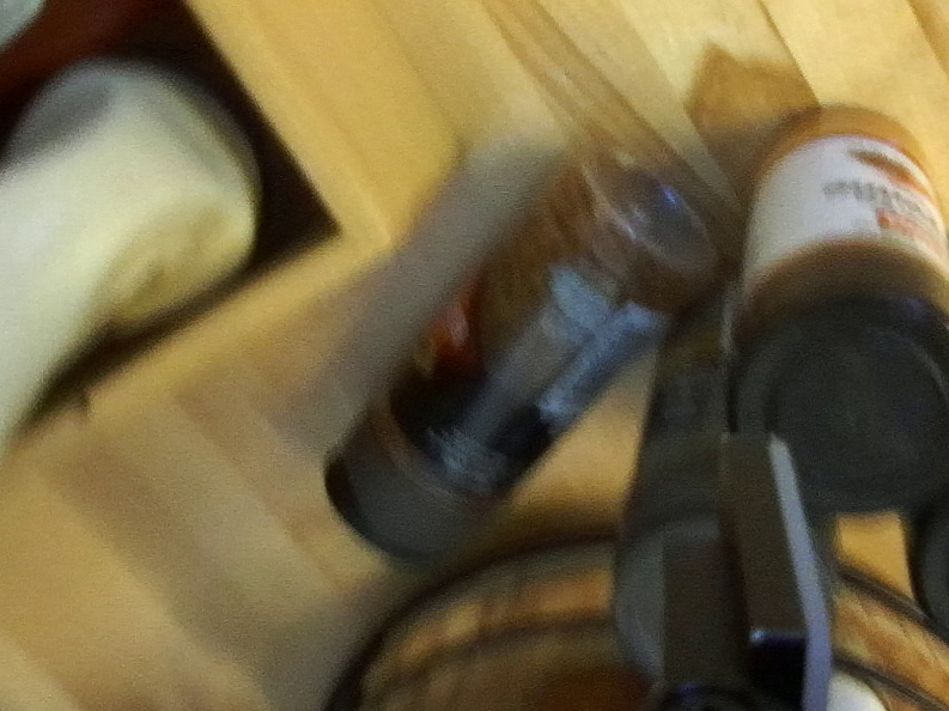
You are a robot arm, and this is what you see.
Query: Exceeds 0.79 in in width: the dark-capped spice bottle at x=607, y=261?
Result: Yes
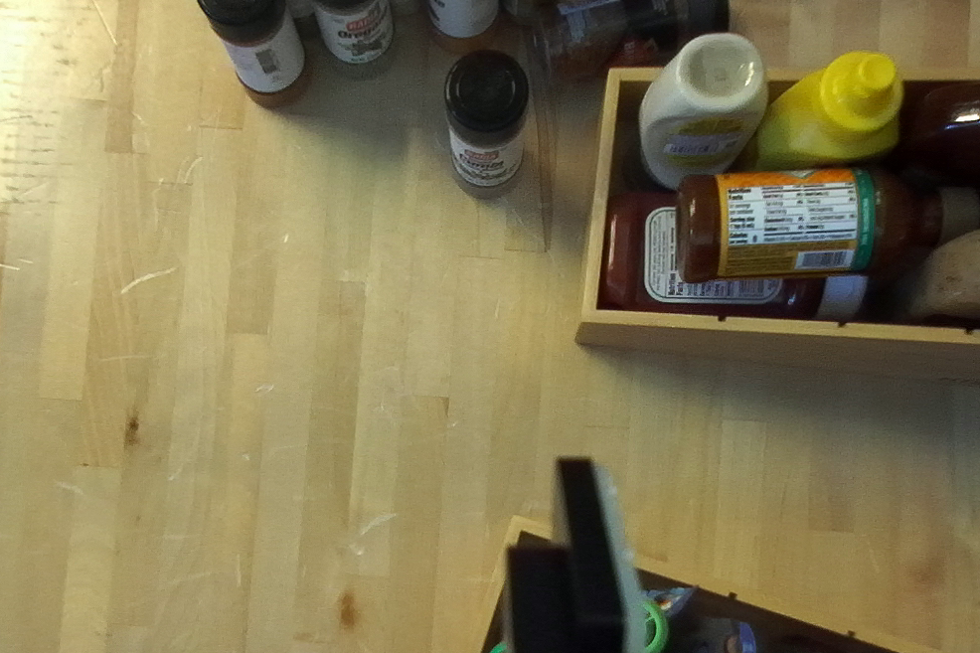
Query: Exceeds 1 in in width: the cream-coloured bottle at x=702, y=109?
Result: Yes
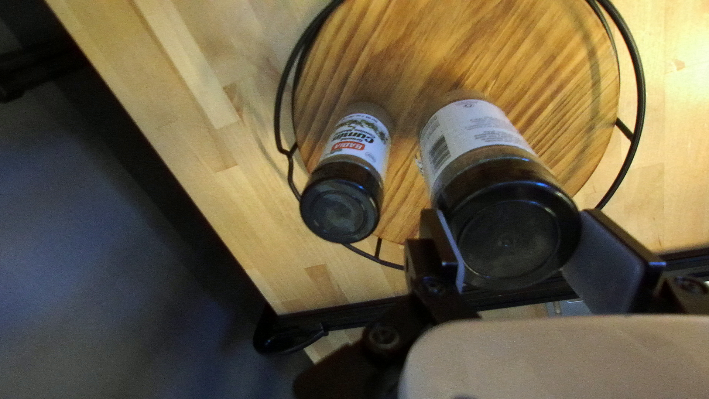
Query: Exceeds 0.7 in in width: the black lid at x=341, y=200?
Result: Yes
